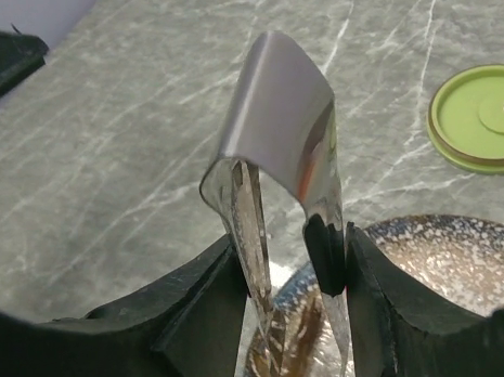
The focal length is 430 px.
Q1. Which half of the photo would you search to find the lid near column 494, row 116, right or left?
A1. Right.

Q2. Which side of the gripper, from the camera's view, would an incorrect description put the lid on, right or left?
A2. Left.

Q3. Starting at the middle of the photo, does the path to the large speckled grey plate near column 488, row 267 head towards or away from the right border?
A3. Towards.

